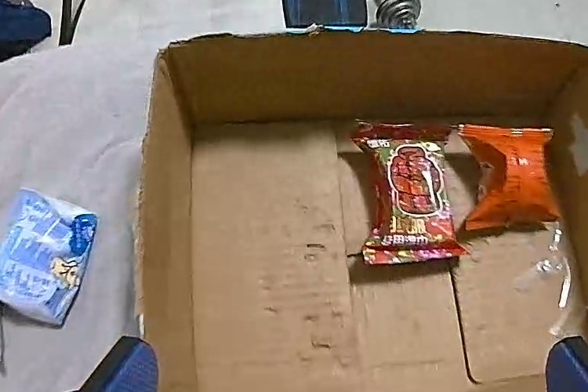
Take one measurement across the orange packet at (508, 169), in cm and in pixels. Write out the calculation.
Physical size ≈ 8.4 cm
Edge pixels: (507, 127), (510, 229)
Size in pixels = √((510 - 507)² + (229 - 127)²) = 102 px
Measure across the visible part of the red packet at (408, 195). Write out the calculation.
Physical size ≈ 11.3 cm
Edge pixels: (403, 124), (413, 263)
Size in pixels = √((413 - 403)² + (263 - 124)²) = 139 px
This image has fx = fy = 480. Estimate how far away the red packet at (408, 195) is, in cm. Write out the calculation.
Distance = focal length × physical size / size in pixels = 480 × 11.3 / 139 = 39.0 cm
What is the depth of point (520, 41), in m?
0.34
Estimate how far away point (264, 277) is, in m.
0.36
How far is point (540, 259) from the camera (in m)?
0.39
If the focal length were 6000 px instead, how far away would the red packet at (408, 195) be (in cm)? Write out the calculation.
Distance = focal length × physical size / size in pixels = 6000 × 11.3 / 139 = 487.8 cm
